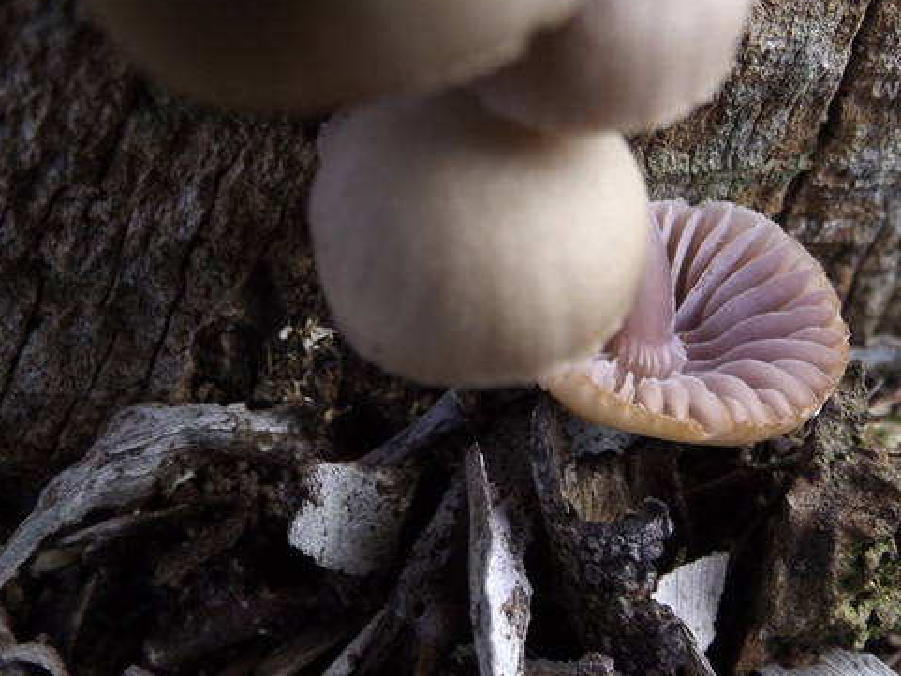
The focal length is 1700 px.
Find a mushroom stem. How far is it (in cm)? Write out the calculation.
Pixel: (650, 319)
Opposite edges: (645, 375), (656, 223)
Span in pixels = sqrt((656 - 645)**2 + (375 - 223)**2) = 152 px
Physical span ~ 1.0 cm
Distance from the camera = focal length * physical span / span in pixels = 1700 * 1.0 / 152 = 11.2 cm
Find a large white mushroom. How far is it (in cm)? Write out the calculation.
Pixel: (474, 240)
Opposite edges: (310, 206), (639, 274)
Span in pixels = sqrt((639 - 310)**2 + (274 - 206)**2) = 336 px
Physical span ~ 1.8 cm
Distance from the camera = focal length * physical span / span in pixels = 1700 * 1.8 / 336 = 9.1 cm
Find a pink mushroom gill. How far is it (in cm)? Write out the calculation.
Pixel: (716, 336)
Opposite edges: (577, 414), (821, 268)
Span in pixels = sqrt((821 - 577)**2 + (414 - 268)**2) = 284 px
Physical span ~ 1.9 cm
Distance from the camera = focal length * physical span / span in pixels = 1700 * 1.9 / 284 = 11.4 cm
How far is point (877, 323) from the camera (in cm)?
14.2
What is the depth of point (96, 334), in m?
0.115
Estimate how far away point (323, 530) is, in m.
0.118
